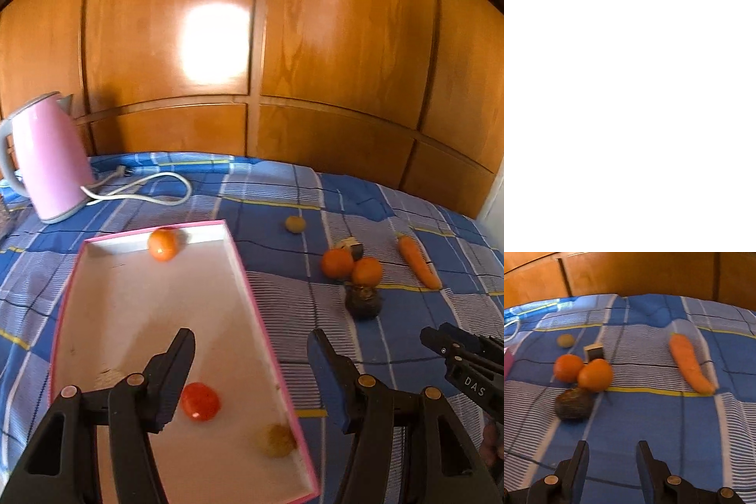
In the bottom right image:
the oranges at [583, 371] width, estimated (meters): 0.037
